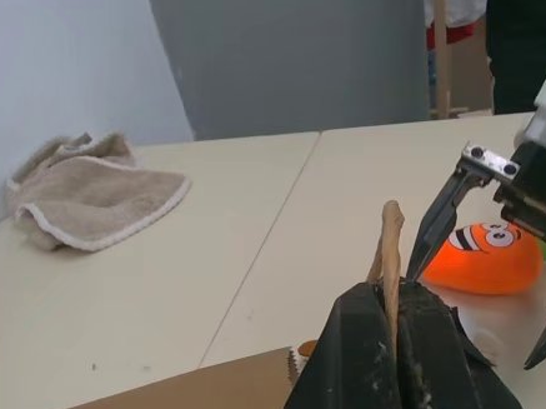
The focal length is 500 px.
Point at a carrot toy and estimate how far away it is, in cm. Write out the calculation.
Pixel: (485, 254)
Opposite edges: (482, 224), (482, 293)
Span in pixels = 293 - 224 = 69 px
Actual span: about 4.9 cm
Distance from the camera = focal length * actual span / span in pixels = 500 * 4.9 / 69 = 35.5 cm
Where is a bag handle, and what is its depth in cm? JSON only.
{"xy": [387, 247], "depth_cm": 9.0}
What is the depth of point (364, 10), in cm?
87.3
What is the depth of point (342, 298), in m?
0.080
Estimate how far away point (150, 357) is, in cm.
37.1
